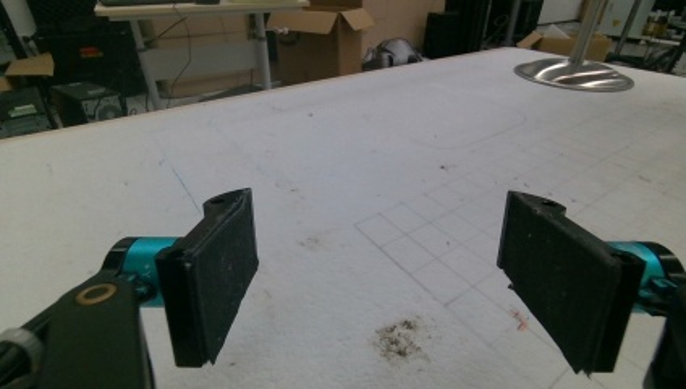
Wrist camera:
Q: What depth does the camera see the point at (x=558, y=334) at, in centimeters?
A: 7.8 centimeters
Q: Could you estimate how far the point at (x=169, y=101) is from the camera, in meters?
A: 2.226 meters
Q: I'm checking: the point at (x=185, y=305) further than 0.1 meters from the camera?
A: no
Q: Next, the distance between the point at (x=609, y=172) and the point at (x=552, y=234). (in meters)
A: 0.240 meters
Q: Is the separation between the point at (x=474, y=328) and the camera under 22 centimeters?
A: yes
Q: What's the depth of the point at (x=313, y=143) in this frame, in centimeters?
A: 30.4 centimeters
